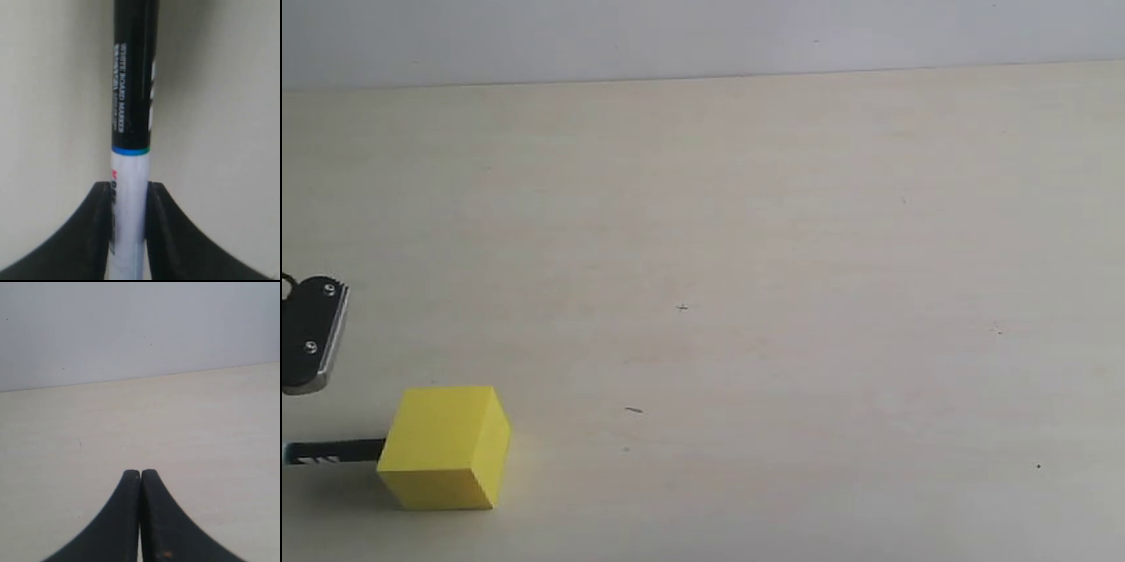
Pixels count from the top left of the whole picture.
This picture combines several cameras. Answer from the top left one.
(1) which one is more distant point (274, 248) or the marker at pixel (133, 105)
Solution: point (274, 248)
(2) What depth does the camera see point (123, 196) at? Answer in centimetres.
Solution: roughly 10.0cm
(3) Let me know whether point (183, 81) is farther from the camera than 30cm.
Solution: nope
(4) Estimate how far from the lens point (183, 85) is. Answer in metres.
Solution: roughly 0.135m
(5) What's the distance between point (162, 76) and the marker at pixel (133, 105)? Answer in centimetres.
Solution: roughly 4.7cm
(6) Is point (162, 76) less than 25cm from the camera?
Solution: yep
